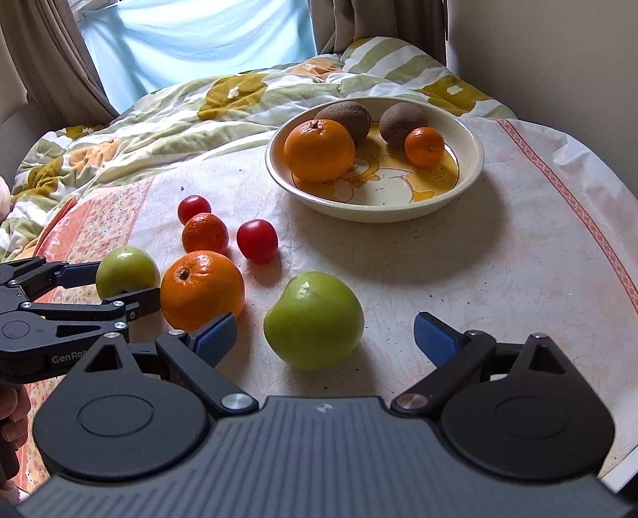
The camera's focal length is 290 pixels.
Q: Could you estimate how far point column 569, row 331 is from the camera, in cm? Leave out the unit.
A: 14.7
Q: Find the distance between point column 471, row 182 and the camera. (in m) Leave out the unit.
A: 0.201
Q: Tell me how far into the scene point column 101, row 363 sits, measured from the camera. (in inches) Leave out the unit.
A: 2.5
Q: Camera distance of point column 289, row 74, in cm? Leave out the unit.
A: 82.3
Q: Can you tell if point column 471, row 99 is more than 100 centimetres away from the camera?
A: nope
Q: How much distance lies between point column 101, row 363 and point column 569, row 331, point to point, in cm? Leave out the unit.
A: 25.2
